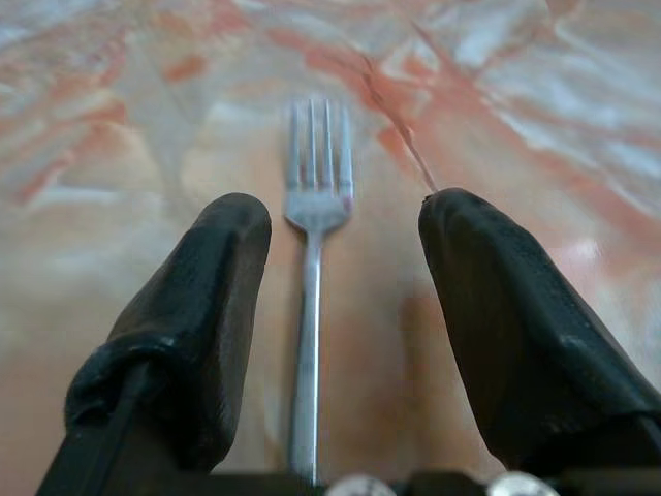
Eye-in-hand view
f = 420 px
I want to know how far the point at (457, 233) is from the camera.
About 4 in.
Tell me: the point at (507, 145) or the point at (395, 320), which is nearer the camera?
I'd say the point at (395, 320).
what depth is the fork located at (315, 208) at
5 in or so.
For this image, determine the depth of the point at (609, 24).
That's 8 in.
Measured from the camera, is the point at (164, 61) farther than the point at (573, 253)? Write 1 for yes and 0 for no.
1
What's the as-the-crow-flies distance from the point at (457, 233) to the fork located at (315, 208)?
I'd say 2 in.
